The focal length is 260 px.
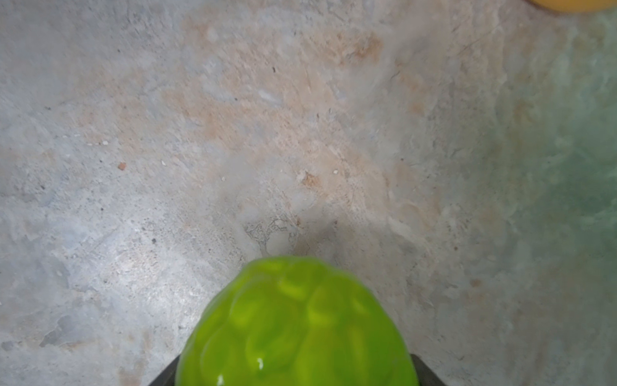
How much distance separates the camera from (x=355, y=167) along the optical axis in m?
0.128

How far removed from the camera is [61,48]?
120mm

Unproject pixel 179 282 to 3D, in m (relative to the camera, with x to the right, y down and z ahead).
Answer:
(-0.063, 0.041, 0.118)

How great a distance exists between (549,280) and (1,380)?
0.276 metres

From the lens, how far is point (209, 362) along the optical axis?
5.9cm

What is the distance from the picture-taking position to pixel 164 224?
4.69 inches

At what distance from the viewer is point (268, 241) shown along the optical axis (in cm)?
12.3

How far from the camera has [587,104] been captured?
0.141 m

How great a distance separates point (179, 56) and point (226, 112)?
32 mm

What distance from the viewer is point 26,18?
119 mm

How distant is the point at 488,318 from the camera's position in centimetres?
13.0

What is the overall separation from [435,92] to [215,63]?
4.22 inches

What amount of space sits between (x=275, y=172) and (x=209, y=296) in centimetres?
6.5

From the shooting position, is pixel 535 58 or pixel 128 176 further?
pixel 535 58

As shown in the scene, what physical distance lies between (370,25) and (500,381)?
178mm

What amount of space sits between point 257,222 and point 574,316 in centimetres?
16.8

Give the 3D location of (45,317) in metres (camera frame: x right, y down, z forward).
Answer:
(-0.127, 0.056, 0.112)

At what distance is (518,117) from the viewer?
13.7cm

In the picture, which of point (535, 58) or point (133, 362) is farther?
point (535, 58)

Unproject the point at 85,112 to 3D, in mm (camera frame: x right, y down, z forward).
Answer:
(-105, -35, 119)
